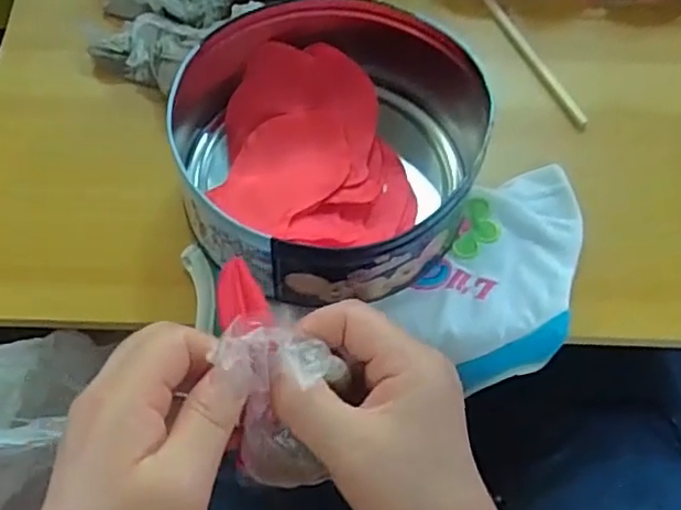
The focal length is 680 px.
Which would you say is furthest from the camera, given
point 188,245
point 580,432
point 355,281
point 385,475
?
point 580,432

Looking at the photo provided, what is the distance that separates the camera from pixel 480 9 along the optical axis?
1.844 feet

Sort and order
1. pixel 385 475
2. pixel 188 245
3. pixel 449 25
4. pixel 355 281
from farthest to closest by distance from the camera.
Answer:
pixel 449 25 → pixel 188 245 → pixel 355 281 → pixel 385 475

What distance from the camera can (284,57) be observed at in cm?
47.3

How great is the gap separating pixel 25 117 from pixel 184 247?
6.51 inches

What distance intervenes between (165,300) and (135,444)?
195 mm

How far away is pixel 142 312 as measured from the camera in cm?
43.2

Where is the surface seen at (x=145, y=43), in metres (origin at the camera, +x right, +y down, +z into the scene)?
(-0.144, -0.154, 0.496)

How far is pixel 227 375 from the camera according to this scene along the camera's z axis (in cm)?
28.1

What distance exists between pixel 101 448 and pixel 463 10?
17.84 inches

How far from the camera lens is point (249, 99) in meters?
0.470

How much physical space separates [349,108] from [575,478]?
0.293m

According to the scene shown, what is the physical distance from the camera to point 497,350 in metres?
0.430

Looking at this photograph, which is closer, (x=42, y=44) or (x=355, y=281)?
(x=355, y=281)

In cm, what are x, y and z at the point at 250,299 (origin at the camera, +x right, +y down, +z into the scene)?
(-4.1, 2.0, 30.0)

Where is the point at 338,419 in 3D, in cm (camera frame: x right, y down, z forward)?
(-0.2, 6.9, 28.0)

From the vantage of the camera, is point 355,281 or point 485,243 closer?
point 355,281

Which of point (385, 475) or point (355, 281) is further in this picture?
point (355, 281)

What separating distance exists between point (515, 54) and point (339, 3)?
0.158 meters

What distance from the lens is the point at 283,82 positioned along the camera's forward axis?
47.2 cm

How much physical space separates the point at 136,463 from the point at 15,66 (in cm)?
38.4

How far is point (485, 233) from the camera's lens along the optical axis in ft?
1.489

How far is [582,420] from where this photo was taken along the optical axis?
0.508 metres
